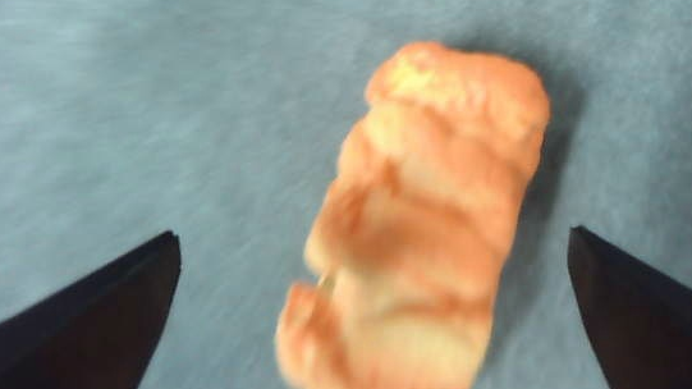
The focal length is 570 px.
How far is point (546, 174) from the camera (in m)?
0.19
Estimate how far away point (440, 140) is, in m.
0.16
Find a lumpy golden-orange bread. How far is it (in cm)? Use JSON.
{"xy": [409, 239], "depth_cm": 15.7}
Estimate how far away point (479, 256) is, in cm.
15.7
